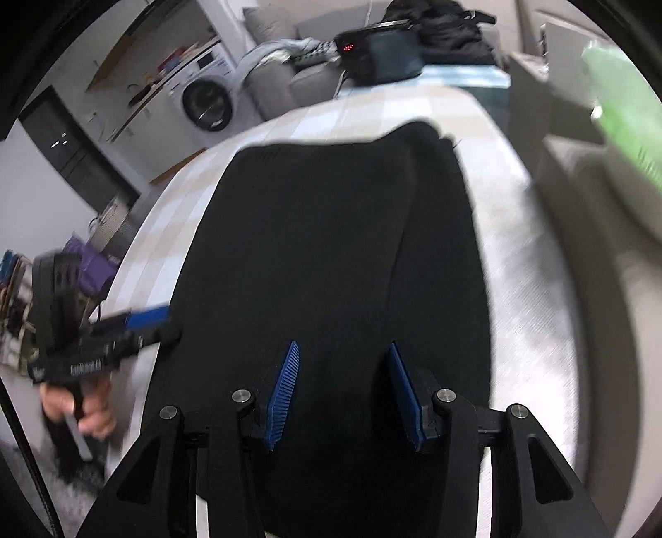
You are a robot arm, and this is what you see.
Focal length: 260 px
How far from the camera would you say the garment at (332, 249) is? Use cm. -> 18.5 centimeters
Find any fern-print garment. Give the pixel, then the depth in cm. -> no fern-print garment in this image
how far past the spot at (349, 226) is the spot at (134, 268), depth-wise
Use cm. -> 16.5 centimeters
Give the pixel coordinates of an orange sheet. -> can't see any orange sheet
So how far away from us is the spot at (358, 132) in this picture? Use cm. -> 31.1 centimeters
